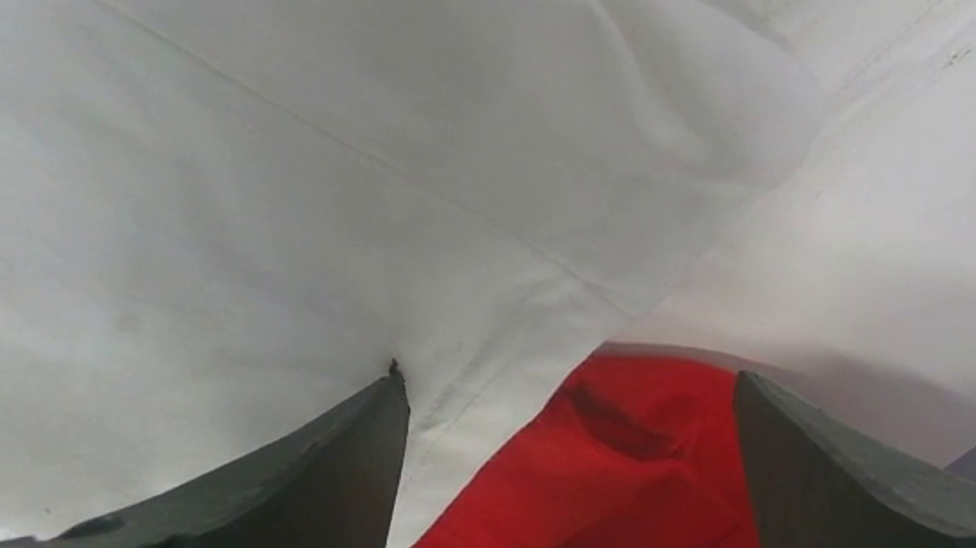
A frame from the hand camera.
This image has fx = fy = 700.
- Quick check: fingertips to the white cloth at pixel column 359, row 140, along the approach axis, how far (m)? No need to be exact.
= 0.02
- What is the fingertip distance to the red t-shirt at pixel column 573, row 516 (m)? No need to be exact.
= 0.06
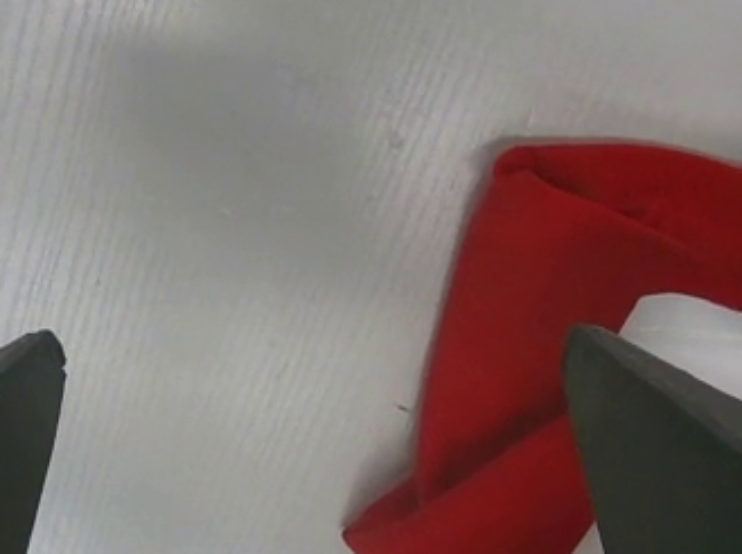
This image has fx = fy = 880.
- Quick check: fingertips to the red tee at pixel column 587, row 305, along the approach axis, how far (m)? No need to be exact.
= 0.06
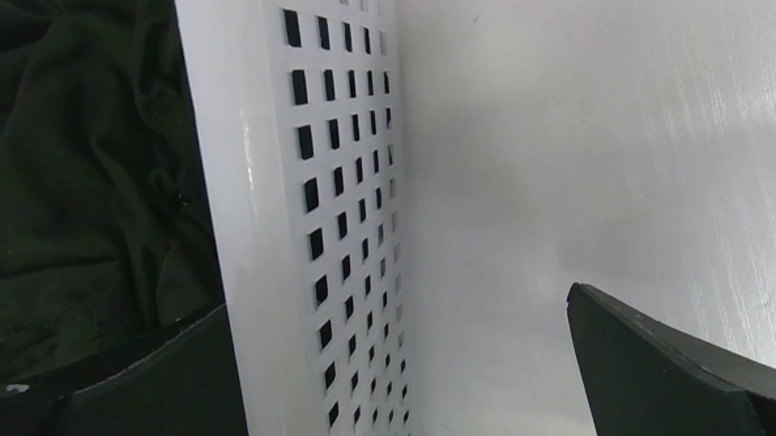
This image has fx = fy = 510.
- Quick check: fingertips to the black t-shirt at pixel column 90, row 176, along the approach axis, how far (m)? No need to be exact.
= 0.05
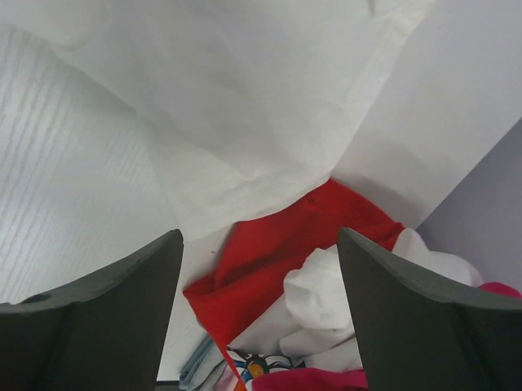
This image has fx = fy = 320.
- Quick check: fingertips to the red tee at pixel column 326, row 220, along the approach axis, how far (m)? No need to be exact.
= 0.07
